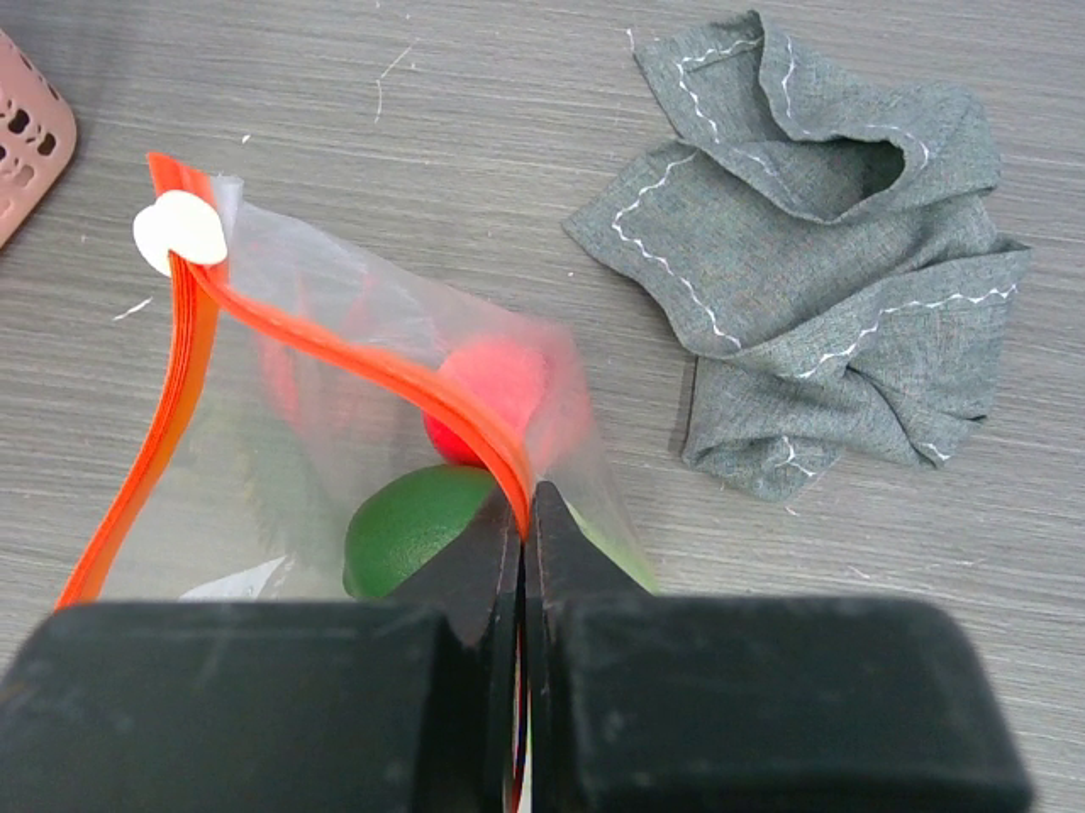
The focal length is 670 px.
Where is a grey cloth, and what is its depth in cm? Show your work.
Pixel: (811, 237)
Edge pixels: (601, 196), (999, 344)
Size in pixels = √((999 - 601)² + (344 - 196)²) = 425 px
Physical size ≈ 23.3 cm
Depth = focal length · physical size / size in pixels = 670 · 23.3 / 425 = 36.7 cm
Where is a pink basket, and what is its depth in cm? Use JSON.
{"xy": [36, 117], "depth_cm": 36.3}
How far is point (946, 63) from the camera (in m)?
0.41
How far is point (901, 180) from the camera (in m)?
0.31
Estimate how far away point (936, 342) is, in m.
0.35
